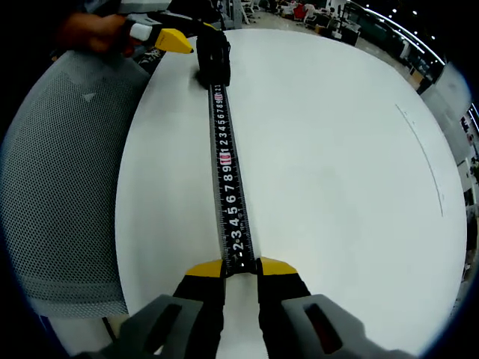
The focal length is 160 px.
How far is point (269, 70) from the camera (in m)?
0.226
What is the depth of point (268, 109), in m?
0.187
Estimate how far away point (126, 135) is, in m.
0.200
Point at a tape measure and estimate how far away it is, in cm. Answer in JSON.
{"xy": [232, 213], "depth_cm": 13.2}
